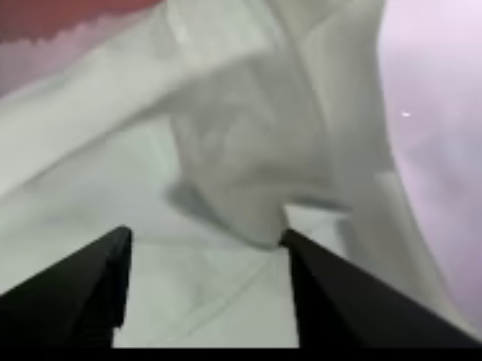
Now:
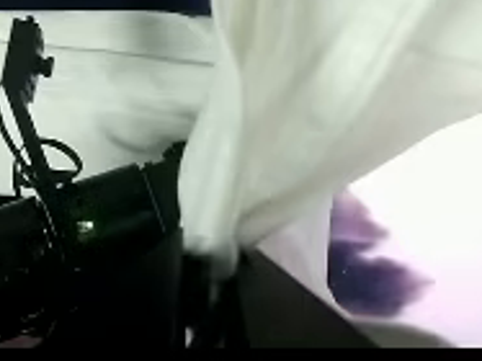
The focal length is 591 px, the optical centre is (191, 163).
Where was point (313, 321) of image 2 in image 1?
on the gripper
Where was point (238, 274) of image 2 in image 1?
on the gripper
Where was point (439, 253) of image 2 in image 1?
out of view
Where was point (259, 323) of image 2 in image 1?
on the gripper
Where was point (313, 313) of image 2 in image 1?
on the gripper
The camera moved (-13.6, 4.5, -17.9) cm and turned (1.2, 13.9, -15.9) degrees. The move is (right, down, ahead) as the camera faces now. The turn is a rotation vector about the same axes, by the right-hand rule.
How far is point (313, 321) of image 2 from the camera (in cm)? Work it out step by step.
Same point in image 1: it moves with the camera, so can't triangulate
Depth ~ 10.8 cm
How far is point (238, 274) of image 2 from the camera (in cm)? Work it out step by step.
Same point in image 1: it moves with the camera, so can't triangulate
Depth ~ 13.3 cm
